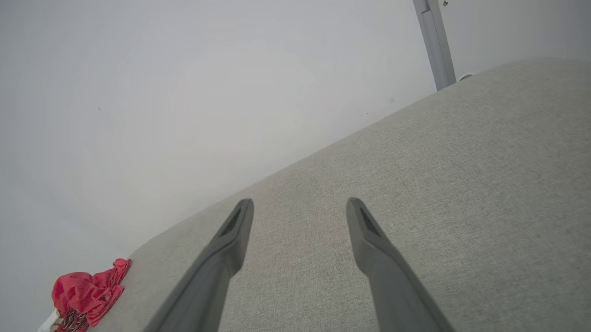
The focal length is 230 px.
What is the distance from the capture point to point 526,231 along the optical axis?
0.175 metres

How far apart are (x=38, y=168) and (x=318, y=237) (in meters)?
0.925

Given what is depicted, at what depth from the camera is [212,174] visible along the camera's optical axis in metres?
0.685

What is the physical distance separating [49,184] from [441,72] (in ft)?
3.927

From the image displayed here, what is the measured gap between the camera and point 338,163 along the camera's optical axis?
0.380m

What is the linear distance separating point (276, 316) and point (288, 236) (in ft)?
0.308

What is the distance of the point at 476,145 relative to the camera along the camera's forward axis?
0.850ft

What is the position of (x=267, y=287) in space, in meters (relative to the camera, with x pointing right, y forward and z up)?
(-0.032, 0.267, -0.143)

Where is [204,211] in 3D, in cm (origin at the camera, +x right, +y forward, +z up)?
(-21.3, 54.5, -11.1)

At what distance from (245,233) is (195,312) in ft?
0.117

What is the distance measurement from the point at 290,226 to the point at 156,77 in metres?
0.497

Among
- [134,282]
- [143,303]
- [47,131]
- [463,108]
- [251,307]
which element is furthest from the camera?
[47,131]

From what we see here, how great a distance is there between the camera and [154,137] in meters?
0.626

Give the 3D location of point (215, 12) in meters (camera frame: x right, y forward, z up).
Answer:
(-0.169, 0.482, 0.326)

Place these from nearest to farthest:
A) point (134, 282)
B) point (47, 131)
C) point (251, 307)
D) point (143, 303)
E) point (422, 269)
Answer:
point (422, 269)
point (251, 307)
point (143, 303)
point (134, 282)
point (47, 131)

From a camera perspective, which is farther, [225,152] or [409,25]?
[225,152]

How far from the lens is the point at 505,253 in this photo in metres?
0.173

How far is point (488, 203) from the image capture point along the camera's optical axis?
0.206 m

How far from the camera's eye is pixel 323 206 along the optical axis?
0.314 metres

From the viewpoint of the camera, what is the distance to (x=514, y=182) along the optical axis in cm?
20.6

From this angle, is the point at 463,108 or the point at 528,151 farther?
the point at 463,108

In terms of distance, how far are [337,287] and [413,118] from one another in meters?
0.291
